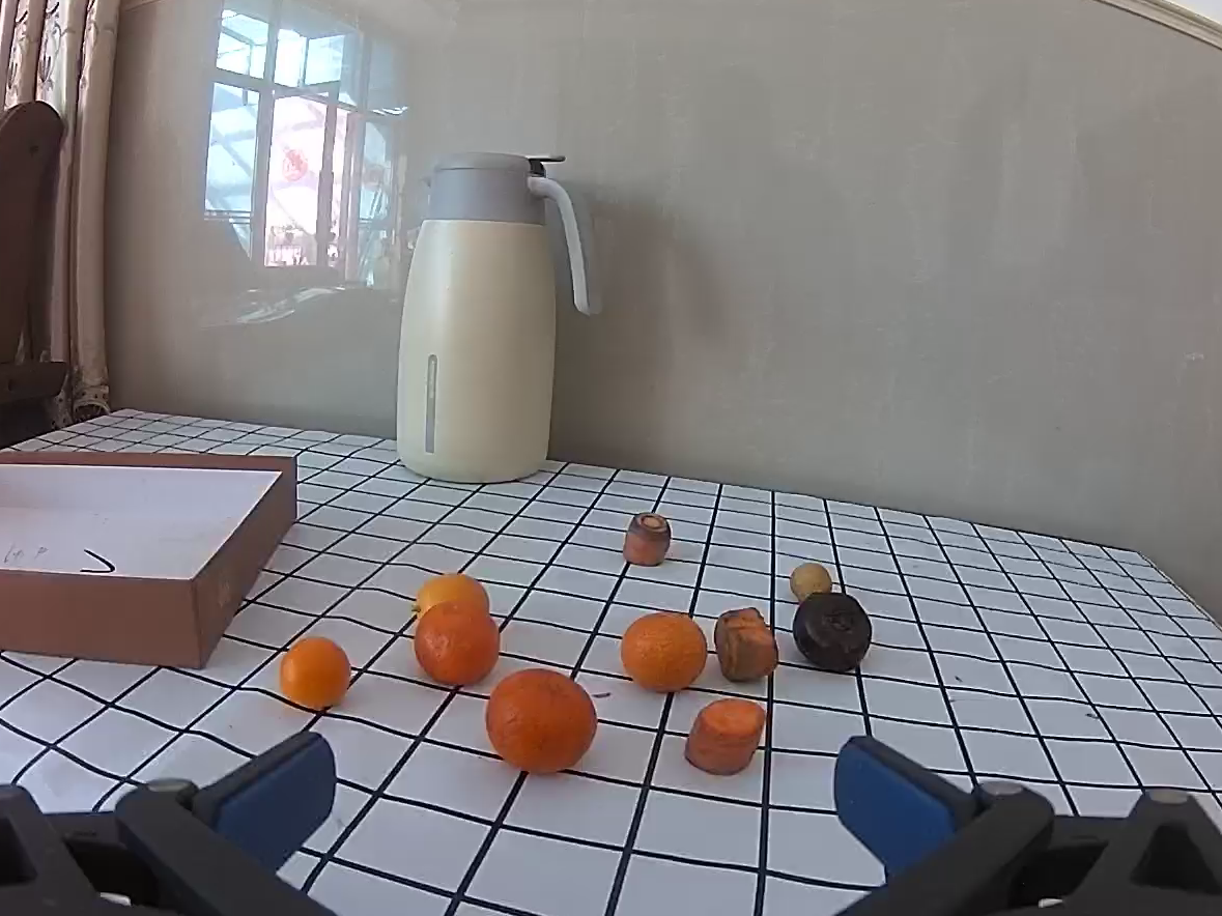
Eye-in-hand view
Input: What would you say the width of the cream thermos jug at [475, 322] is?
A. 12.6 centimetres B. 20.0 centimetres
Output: A
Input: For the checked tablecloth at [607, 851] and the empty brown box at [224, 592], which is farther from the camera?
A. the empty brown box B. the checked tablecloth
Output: A
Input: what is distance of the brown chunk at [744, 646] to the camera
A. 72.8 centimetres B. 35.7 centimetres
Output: B
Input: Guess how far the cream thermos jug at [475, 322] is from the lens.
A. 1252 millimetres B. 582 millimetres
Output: B
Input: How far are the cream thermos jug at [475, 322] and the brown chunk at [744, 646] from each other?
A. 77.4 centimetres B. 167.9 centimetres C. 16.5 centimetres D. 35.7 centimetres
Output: D
